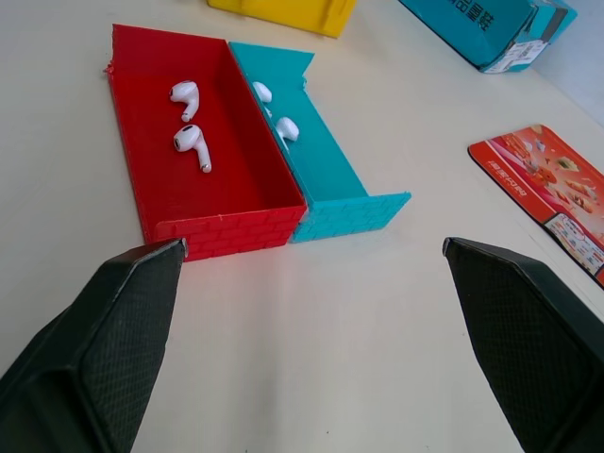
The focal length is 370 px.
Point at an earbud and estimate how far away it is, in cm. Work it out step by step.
Pixel: (190, 137)
Edges: (179, 130), (209, 160)
Span in pixels = sqrt((209 - 179)^2 + (160 - 130)^2) = 42 px
Actual span ≈ 2.6 cm
Distance = focal length * actual span / span in pixels = 370 * 2.6 / 42 = 22.9 cm
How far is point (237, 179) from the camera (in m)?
0.237
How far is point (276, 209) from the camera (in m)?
0.188
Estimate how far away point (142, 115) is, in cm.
24.1
